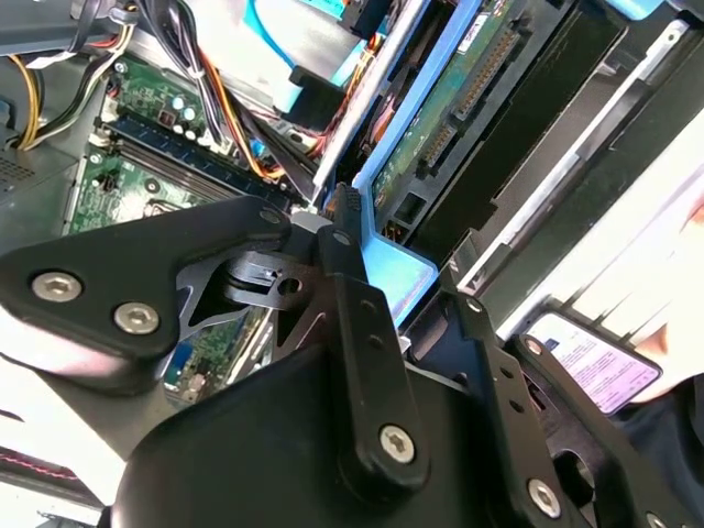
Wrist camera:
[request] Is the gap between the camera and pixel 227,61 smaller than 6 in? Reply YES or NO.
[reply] NO
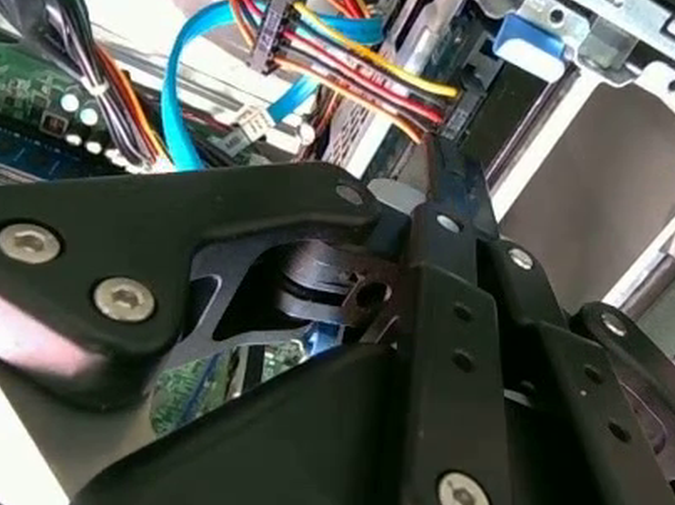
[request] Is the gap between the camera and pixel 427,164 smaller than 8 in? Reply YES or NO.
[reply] YES
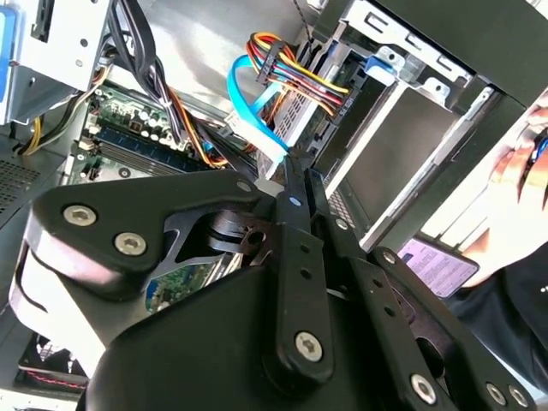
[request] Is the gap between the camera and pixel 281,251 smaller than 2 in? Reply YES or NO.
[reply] NO
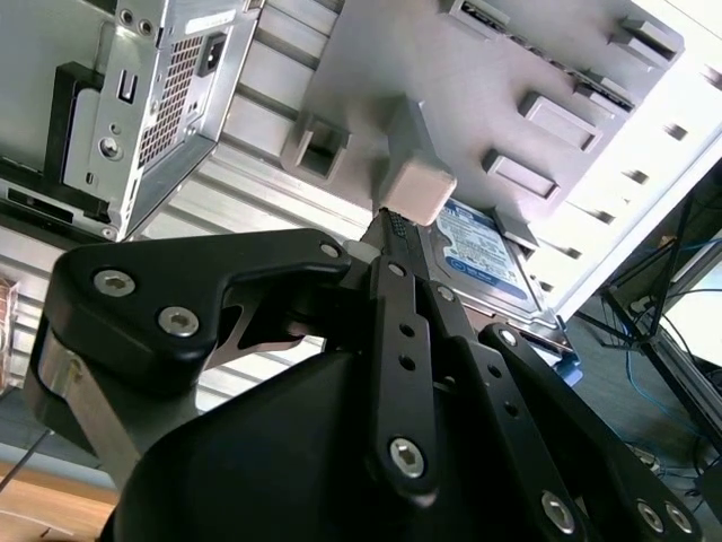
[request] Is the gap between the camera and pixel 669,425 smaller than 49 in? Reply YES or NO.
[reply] NO
